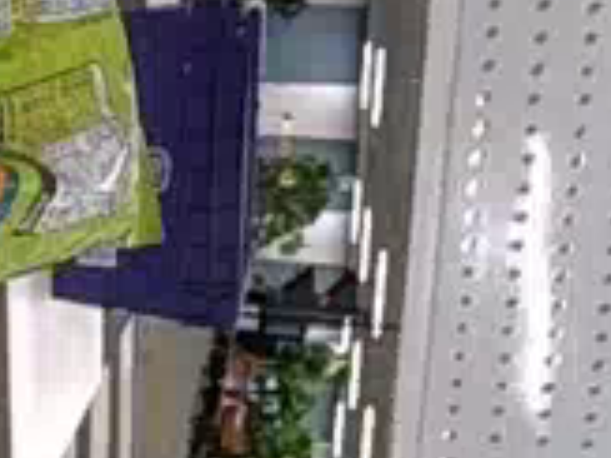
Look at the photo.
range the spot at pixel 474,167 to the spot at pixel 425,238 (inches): 2
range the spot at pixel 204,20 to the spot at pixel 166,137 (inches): 8
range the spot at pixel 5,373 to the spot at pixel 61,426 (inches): 14
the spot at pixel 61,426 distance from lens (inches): 59
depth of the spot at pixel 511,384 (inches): 19
